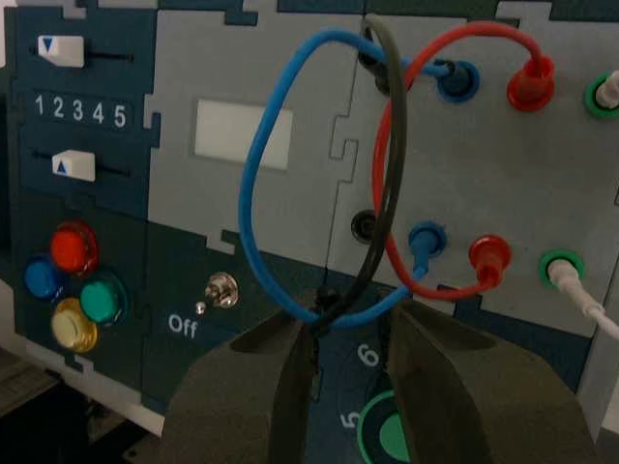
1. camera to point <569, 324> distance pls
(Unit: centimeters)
13.7
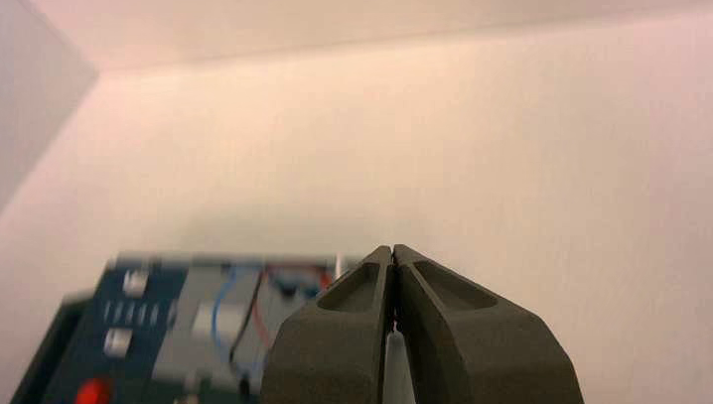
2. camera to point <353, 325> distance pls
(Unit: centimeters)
8.2
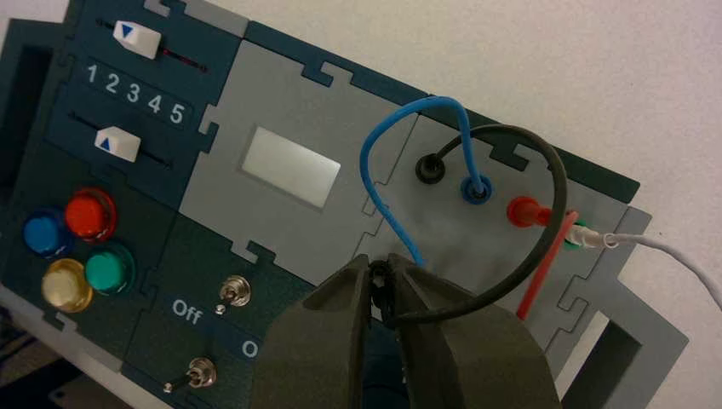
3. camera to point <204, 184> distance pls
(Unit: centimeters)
19.5
